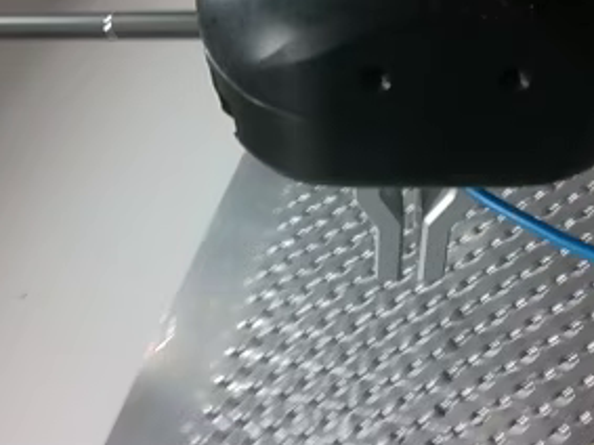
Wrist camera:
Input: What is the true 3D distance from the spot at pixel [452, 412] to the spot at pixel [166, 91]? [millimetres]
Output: About 1418mm
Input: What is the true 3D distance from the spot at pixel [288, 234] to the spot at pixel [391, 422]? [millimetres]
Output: About 152mm
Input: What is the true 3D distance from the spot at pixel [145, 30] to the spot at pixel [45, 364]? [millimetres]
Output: About 856mm
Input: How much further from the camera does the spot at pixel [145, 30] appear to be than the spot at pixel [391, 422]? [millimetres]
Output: About 374mm
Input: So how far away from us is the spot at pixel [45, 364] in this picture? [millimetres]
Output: About 1327mm
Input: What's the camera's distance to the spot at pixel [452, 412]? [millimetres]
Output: About 331mm
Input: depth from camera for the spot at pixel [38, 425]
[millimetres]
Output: About 1248mm
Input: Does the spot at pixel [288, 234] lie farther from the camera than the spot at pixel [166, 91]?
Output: Nope
